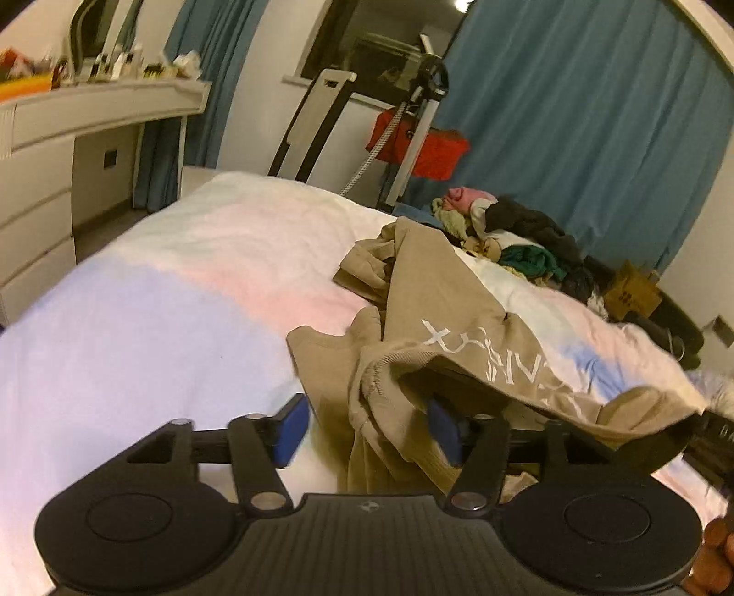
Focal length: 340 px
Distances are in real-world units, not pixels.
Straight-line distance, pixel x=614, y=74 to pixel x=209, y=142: 2.123 m.
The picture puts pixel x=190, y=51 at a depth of 1.178 m.
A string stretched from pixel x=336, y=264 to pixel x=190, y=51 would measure 1.728 m.
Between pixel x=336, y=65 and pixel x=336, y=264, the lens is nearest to pixel x=336, y=264.
